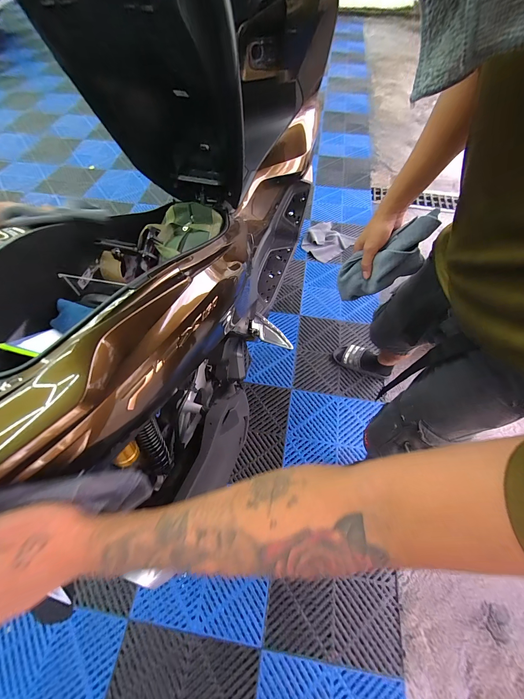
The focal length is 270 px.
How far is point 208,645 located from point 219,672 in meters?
0.070

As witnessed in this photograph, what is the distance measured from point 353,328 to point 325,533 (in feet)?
4.062

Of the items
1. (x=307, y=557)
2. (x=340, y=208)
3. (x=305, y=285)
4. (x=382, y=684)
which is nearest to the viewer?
(x=307, y=557)

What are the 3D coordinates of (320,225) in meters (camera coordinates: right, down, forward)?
(0.377, -0.794, 1.745)

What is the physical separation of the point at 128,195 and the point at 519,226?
2.379 m

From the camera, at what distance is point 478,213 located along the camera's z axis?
10.87 inches

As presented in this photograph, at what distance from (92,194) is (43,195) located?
1.080 feet

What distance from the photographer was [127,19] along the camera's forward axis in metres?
0.402

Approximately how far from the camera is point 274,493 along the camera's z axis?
0.771 feet

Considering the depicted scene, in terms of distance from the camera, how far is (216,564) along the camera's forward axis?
22.0 cm

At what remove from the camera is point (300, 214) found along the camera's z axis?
122.0 cm

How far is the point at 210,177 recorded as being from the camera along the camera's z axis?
785mm

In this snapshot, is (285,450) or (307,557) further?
(285,450)

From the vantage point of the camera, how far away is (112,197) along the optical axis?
79.34 inches

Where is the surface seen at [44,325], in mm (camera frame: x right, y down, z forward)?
(-398, -44, 501)

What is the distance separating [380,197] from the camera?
79.66 inches

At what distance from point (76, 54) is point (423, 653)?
1672mm

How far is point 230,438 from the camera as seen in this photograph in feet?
2.313

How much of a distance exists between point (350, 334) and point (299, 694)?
48.65 inches

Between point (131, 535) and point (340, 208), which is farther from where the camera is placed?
point (340, 208)

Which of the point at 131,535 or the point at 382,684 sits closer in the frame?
the point at 131,535

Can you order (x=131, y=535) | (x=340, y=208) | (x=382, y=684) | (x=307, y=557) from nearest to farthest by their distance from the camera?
1. (x=307, y=557)
2. (x=131, y=535)
3. (x=382, y=684)
4. (x=340, y=208)

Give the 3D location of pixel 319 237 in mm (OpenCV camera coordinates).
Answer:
(365, -700, 1702)
